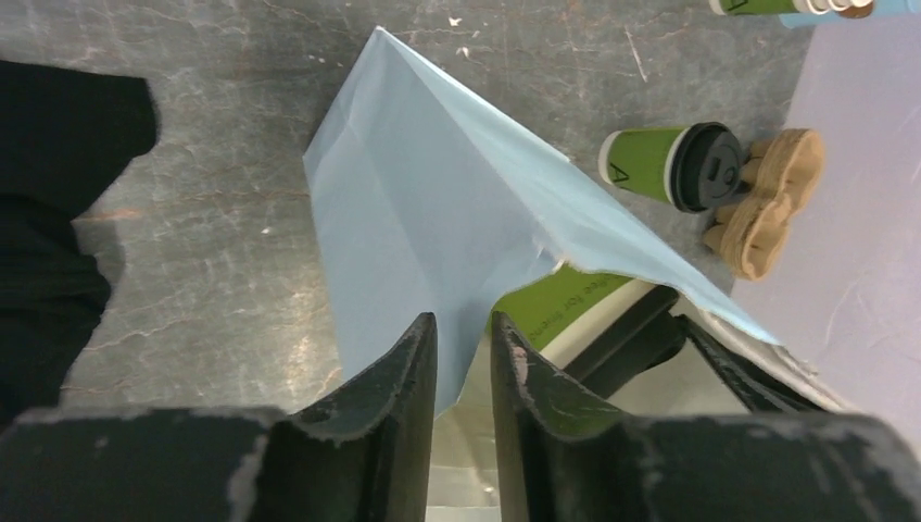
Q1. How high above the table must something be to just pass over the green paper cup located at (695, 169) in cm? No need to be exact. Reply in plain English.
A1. The top of the green paper cup located at (695, 169) is 12 cm above the table.

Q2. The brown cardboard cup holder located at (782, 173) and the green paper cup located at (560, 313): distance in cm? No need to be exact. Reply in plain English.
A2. From the brown cardboard cup holder located at (782, 173) to the green paper cup located at (560, 313) it is 58 cm.

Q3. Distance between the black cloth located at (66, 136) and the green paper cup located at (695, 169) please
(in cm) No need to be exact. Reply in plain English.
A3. Straight-line distance, the black cloth located at (66, 136) to the green paper cup located at (695, 169): 46 cm.

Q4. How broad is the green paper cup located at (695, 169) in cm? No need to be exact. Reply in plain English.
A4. For the green paper cup located at (695, 169), the width is 8 cm.

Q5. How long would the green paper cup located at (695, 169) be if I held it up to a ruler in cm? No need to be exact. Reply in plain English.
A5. End to end, the green paper cup located at (695, 169) spans about 14 cm.

